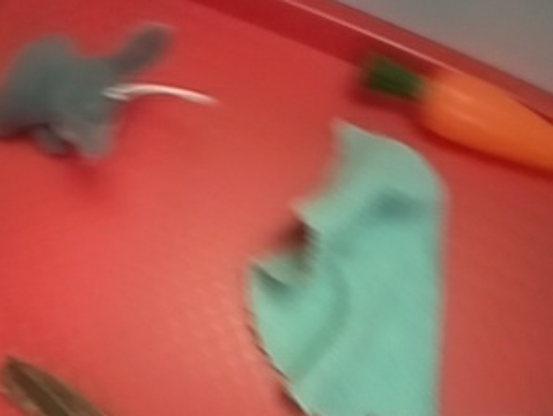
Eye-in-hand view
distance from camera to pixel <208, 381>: 262 millimetres
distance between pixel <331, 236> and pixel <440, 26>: 126 millimetres
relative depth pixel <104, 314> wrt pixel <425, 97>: -41 millimetres
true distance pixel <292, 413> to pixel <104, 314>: 94 millimetres
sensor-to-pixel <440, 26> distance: 317 millimetres
